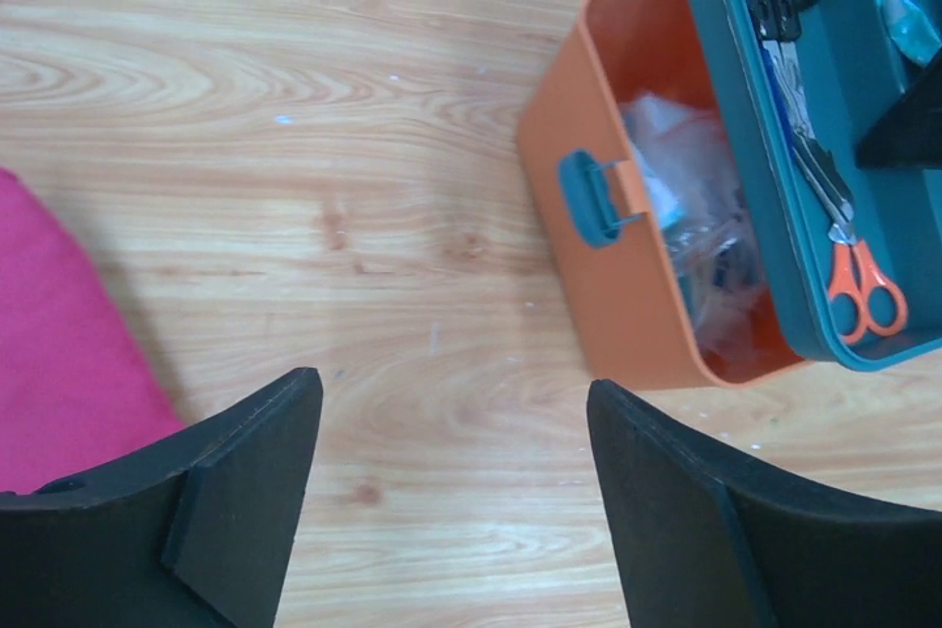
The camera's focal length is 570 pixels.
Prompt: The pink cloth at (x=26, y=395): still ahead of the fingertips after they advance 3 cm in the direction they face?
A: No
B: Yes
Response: B: Yes

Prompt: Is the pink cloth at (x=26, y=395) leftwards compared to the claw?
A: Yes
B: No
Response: A: Yes

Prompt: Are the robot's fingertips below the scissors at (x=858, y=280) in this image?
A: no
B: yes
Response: B: yes

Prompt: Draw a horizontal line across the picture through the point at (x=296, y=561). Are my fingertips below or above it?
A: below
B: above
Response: B: above

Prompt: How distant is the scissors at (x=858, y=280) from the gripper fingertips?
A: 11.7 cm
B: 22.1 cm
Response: B: 22.1 cm

